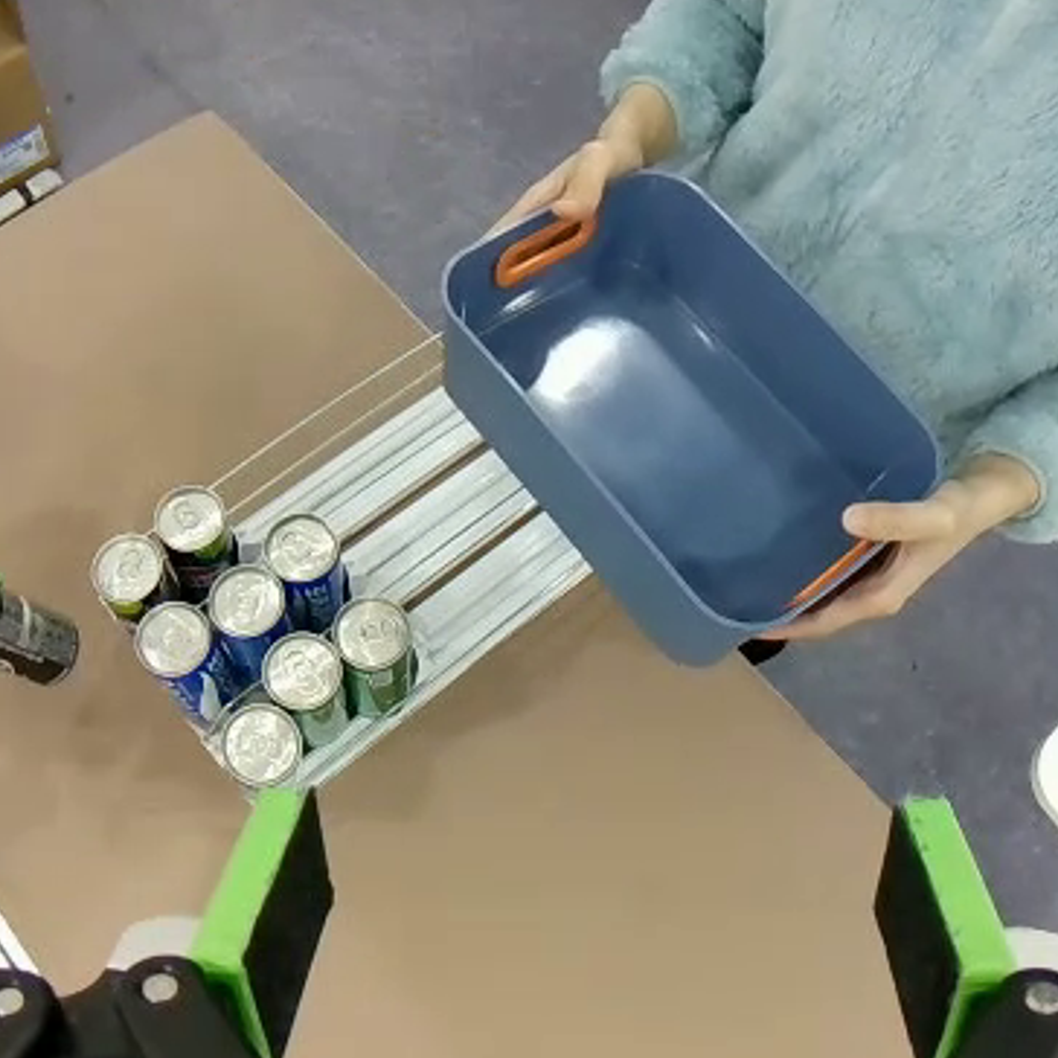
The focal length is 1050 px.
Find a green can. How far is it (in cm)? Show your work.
Position in the image: (370, 632)
Opposite edges: (343, 665), (413, 647)
Span in the image = √((413 − 343)² + (665 − 647)²) = 72 px
True span ≈ 4.8 cm
Distance from the camera = focal length × true span ÷ span in the image = 1050 × 4.8 ÷ 72 = 70.0 cm
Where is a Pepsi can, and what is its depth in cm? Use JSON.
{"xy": [175, 646], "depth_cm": 64.4}
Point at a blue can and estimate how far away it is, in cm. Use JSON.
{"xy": [248, 617], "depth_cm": 66.0}
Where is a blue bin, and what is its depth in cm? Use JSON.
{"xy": [661, 388], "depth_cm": 70.3}
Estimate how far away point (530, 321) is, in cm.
70.0
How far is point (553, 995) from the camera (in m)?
0.72
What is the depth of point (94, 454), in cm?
84.3
